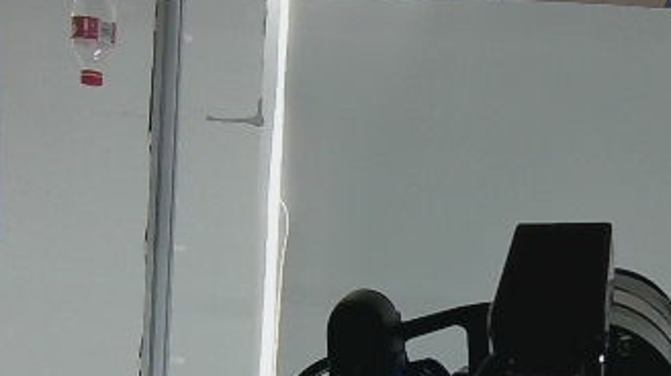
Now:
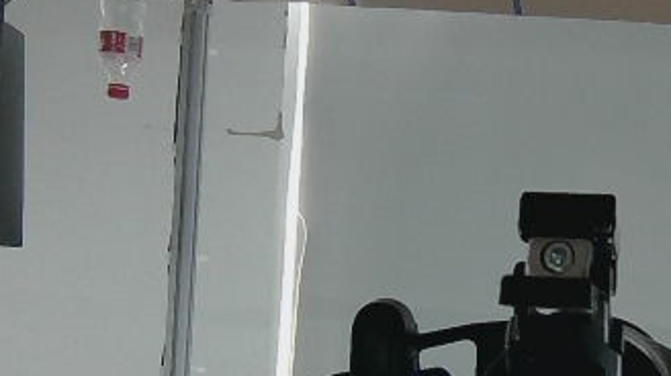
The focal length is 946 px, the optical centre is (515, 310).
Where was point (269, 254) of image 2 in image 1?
[250, 242]
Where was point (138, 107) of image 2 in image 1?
[112, 94]
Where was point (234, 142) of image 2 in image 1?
[212, 128]
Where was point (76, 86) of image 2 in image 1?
[48, 73]
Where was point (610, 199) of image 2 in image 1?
moved
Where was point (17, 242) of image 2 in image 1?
out of view
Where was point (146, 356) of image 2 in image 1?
[127, 346]
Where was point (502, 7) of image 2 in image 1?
out of view
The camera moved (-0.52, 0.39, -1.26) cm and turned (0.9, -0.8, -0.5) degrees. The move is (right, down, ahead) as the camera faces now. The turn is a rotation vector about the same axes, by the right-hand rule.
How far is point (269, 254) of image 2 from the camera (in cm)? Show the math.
Same point in image 1: (250, 242)
Lens distortion: small
Corrected for the turn = (250, 242) rotated by (-0.9, 0.8, 0.5) degrees = (265, 255)
Disparity in x = 265 - 269 = -4 px, too small to triangulate
Estimated depth ≈ 237.5 cm
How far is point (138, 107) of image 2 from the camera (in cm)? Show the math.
Same point in image 1: (112, 94)
Lens distortion: small
Corrected for the turn = (112, 94) rotated by (-0.9, 0.8, 0.5) degrees = (131, 107)
Disparity in x = 131 - 138 = -7 px, too small to triangulate
Estimated depth ≈ 237.5 cm
